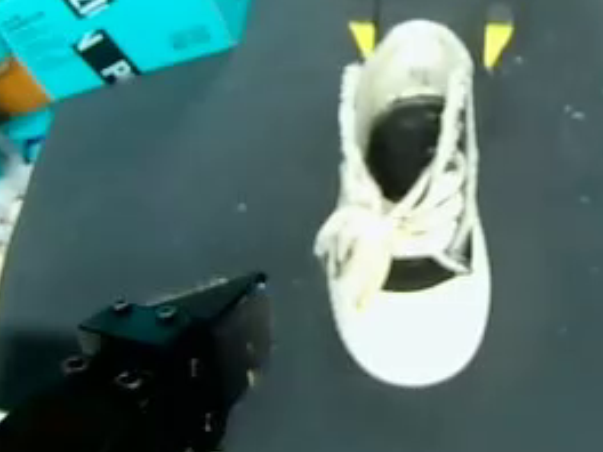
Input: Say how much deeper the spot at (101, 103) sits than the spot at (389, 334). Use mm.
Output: 266
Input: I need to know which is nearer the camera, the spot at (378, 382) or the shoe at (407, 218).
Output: shoe at (407, 218)
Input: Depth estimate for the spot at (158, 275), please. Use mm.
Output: 389
